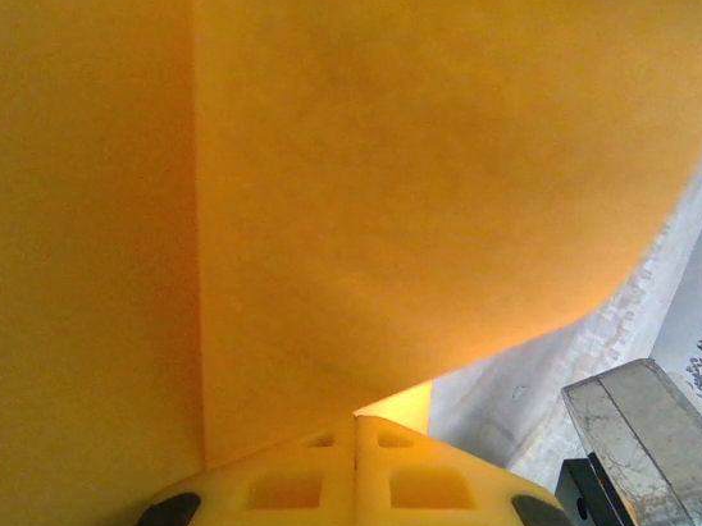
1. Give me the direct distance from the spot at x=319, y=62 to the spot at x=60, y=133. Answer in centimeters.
Estimated: 3.0 centimeters.
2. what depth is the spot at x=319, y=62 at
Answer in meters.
I'd say 0.061 meters.
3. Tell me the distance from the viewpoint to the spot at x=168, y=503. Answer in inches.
2.5 inches from the camera.
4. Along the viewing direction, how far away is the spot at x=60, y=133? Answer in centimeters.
Depth: 4.6 centimeters.
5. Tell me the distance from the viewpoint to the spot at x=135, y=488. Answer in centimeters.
About 6.2 centimeters.
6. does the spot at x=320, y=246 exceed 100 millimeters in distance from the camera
no
